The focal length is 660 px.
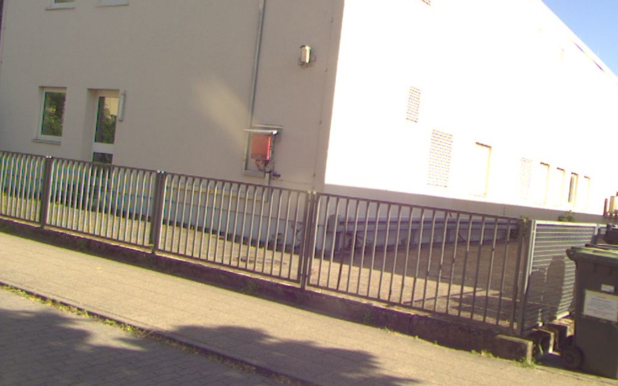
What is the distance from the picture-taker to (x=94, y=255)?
9.30 m

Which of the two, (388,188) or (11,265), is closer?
(11,265)

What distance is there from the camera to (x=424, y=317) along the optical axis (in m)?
7.16

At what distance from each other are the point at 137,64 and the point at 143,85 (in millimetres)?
594

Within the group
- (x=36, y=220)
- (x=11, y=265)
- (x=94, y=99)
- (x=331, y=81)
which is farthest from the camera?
(x=94, y=99)

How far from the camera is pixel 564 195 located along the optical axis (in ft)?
89.0

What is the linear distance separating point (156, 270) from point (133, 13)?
34.1 ft

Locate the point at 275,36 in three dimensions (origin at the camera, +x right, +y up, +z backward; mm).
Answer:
(-686, 3229, -14265)

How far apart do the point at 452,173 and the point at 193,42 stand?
758 centimetres

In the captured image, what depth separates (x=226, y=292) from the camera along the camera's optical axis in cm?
756

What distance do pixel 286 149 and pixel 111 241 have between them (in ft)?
14.4

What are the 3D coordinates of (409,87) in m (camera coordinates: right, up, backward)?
(2.43, 2.43, -15.58)

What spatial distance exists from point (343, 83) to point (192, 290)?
7.01 m

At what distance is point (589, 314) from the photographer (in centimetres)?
558

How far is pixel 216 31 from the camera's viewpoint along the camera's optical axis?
15316 mm

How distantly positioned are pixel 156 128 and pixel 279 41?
4139 millimetres

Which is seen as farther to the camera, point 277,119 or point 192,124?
point 192,124

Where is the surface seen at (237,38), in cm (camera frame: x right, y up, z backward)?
(-157, 332, -1496)

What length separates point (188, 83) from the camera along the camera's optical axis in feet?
52.1

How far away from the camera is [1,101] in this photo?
20623 mm

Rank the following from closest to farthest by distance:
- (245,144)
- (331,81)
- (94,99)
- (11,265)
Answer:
1. (11,265)
2. (331,81)
3. (245,144)
4. (94,99)

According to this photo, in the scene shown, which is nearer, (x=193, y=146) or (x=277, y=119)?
(x=277, y=119)

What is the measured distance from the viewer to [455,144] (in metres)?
18.0
